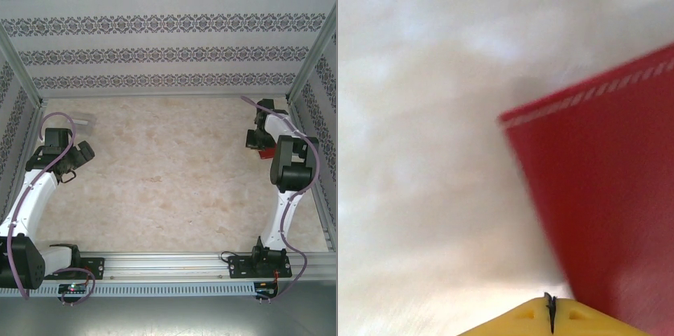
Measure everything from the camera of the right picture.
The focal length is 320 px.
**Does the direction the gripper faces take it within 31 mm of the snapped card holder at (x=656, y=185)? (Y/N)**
N

